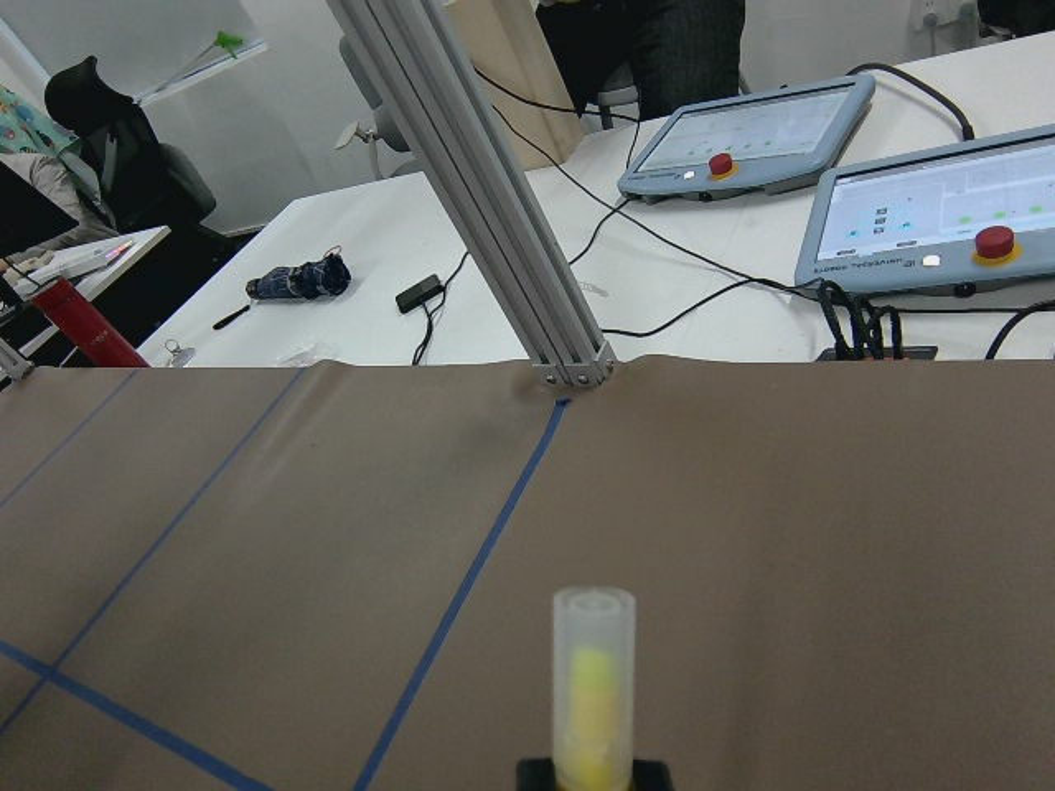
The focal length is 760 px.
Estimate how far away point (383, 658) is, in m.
0.534
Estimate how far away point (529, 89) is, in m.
1.218
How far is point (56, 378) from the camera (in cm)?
128.3
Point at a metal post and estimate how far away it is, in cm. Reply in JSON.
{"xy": [416, 65], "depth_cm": 48.7}
